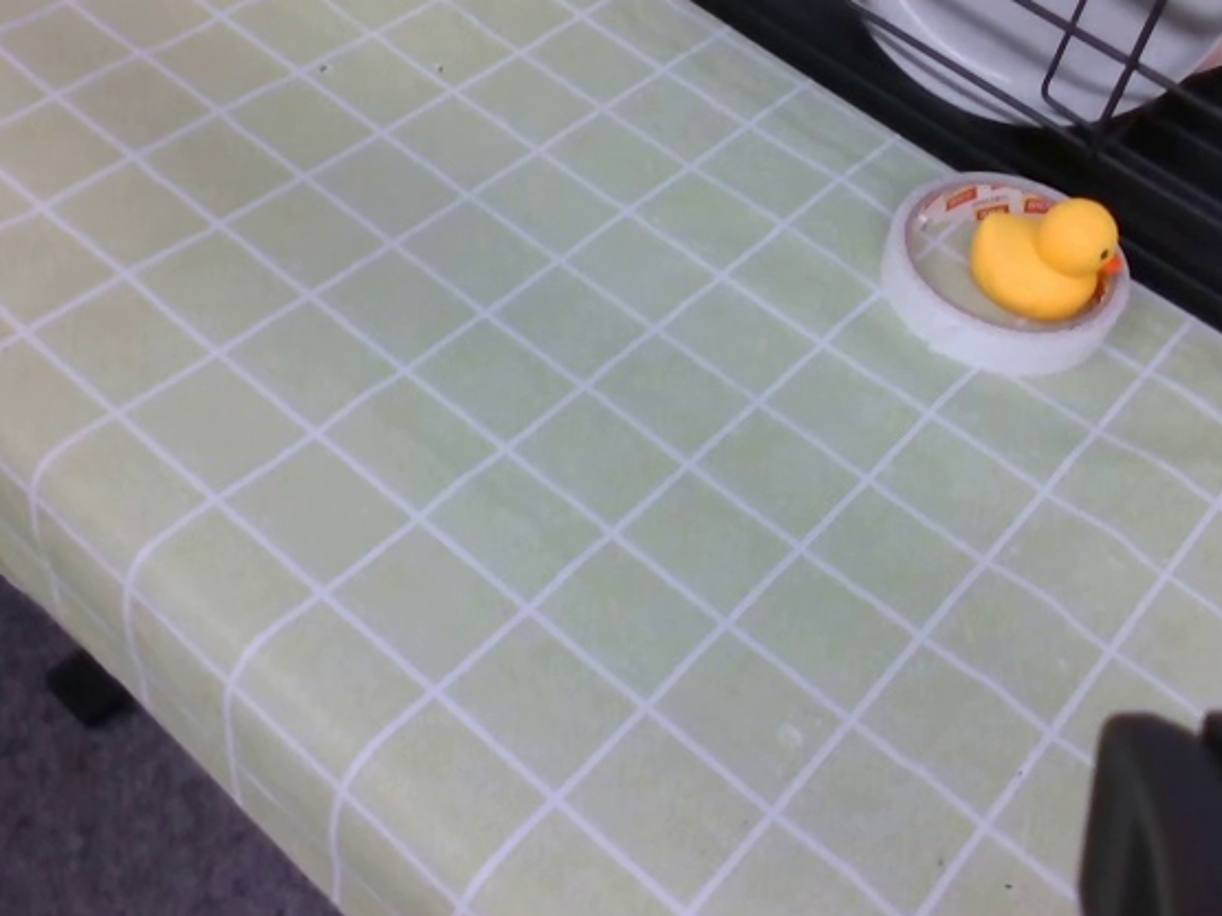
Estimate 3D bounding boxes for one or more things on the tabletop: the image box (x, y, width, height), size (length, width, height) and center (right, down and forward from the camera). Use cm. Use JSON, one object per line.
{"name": "white plastic object", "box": [883, 174, 249, 203], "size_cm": [9.5, 8.6, 1.5], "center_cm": [14.8, -7.1, 51.7]}

